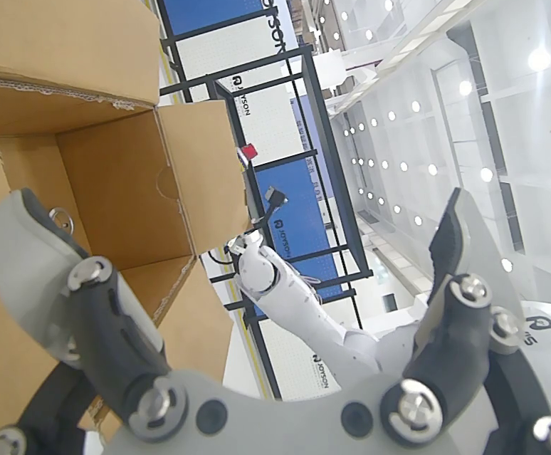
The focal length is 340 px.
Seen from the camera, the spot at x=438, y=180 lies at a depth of 612 cm.
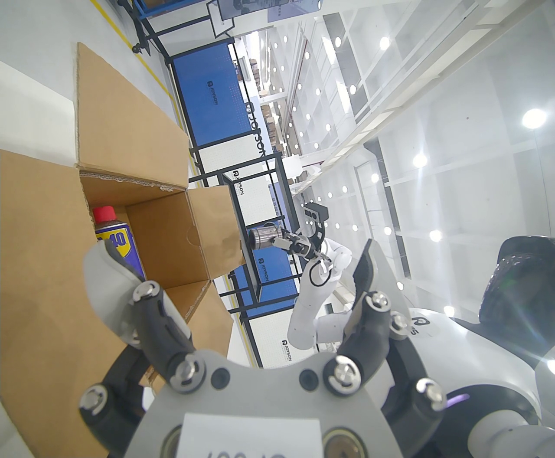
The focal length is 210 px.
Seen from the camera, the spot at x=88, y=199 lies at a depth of 31 cm.
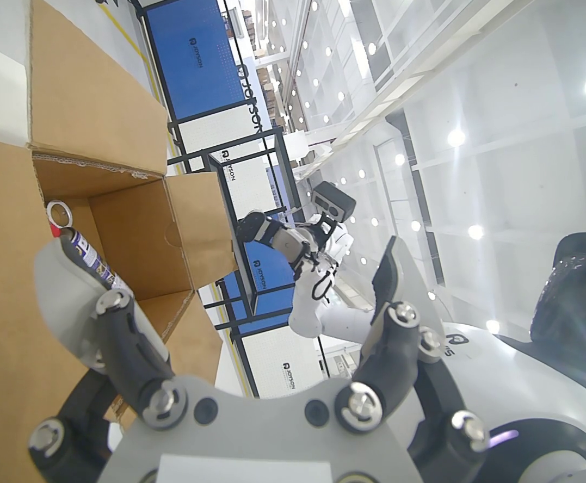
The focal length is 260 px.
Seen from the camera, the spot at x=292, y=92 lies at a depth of 619 cm.
